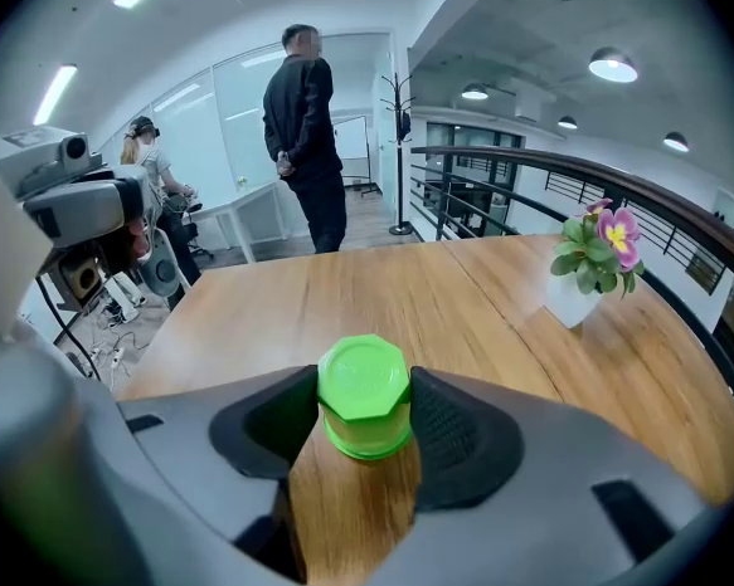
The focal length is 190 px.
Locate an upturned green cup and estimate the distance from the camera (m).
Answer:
[367,394], 0.085 m

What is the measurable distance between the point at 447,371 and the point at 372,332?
0.288ft

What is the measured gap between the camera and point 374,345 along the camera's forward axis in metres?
0.098

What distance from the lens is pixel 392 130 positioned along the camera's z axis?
161.6 centimetres

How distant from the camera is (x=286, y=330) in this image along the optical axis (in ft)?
0.723

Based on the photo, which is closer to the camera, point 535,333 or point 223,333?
point 535,333

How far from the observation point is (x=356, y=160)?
3535mm

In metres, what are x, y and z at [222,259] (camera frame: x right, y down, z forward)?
(-1.842, -0.399, 2.066)

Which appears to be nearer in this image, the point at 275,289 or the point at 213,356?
the point at 213,356

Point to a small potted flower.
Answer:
(592,264)

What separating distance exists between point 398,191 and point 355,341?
2.248 metres

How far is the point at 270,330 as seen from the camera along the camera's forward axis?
8.72 inches

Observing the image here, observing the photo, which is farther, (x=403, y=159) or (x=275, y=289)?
(x=403, y=159)

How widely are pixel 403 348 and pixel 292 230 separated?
96.41 inches

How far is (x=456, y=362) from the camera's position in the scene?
173 mm

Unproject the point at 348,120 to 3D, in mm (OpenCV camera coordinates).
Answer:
(-388, -3497, 2999)

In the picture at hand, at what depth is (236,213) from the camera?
49.10 inches

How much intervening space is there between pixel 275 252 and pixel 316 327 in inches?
84.74

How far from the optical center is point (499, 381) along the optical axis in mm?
151
